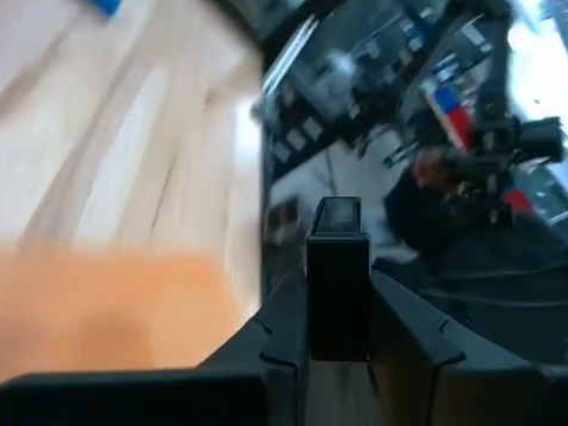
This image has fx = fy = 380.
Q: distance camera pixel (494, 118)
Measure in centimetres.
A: 61.4 cm
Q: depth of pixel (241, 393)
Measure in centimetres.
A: 3.5 cm
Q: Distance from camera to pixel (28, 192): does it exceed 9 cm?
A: Yes
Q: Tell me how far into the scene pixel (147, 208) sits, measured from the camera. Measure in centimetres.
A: 29.0 cm
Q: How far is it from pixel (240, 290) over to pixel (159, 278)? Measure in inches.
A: 3.1 in
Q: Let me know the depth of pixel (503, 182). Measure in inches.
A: 23.9 in
